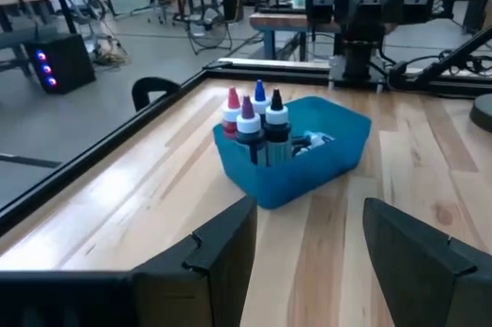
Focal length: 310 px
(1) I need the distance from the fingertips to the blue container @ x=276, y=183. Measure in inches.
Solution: 9.0 inches
